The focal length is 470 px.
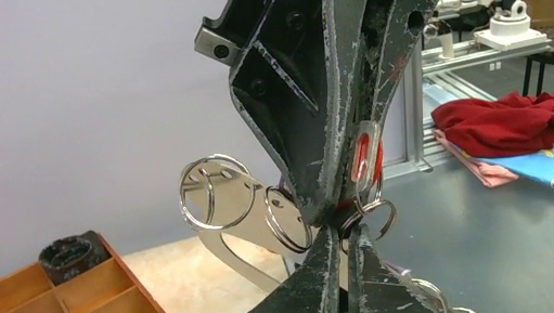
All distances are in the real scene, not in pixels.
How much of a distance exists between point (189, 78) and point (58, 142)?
0.219m

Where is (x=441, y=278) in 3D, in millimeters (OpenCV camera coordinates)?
(220, 164, 595)

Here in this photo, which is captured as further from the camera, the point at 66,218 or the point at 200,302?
the point at 66,218

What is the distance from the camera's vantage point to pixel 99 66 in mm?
727

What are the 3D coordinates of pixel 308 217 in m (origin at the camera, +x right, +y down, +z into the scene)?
(0.010, 0.019, 0.143)

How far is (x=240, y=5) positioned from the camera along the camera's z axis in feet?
0.641

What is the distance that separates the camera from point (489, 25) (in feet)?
4.383

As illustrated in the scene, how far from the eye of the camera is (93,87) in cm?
73.7

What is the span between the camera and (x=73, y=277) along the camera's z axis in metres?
0.683

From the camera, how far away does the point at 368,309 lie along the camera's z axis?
82 mm

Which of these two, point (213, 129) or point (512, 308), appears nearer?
point (512, 308)

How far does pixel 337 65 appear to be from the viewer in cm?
14.9

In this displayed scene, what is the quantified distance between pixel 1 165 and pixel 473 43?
3.946ft

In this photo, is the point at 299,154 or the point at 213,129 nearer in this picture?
the point at 299,154

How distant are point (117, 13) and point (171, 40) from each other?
0.257 feet

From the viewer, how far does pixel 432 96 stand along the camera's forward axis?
112.5 cm

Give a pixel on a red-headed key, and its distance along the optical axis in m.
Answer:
(362, 156), 0.144 m

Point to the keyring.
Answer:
(217,213)

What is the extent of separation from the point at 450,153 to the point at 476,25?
0.669m
